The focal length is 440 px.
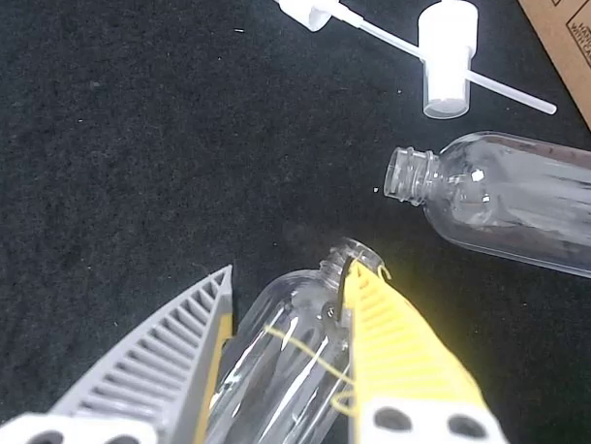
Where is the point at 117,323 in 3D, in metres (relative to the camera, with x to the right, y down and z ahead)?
(-0.068, 0.039, 0.168)

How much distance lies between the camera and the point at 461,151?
0.153 meters

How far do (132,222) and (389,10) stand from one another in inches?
5.86

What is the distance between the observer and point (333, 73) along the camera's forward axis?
0.194m

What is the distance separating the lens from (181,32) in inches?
7.84

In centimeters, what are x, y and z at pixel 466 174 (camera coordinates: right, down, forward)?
(5.7, -1.6, 14.9)

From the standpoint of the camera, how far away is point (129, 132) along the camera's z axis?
187 mm

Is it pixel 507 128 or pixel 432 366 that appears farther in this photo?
pixel 507 128

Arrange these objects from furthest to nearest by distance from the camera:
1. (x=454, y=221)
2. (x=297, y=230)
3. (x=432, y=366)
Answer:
1. (x=297, y=230)
2. (x=454, y=221)
3. (x=432, y=366)

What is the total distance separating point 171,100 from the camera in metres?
0.190

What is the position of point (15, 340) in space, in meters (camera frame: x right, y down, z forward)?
(-0.107, 0.045, 0.165)

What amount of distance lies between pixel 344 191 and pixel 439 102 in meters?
0.053

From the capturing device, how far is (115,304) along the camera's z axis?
0.169m

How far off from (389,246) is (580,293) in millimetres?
74

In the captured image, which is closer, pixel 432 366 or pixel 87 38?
pixel 432 366

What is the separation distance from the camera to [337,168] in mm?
184

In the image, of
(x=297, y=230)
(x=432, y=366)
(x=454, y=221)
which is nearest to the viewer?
(x=432, y=366)

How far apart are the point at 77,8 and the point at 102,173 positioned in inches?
3.35

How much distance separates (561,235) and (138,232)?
15.0 centimetres

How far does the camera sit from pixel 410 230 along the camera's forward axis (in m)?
0.178

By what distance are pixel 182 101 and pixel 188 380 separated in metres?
0.139

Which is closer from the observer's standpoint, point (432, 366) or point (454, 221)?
point (432, 366)

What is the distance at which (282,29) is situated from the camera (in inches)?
7.86
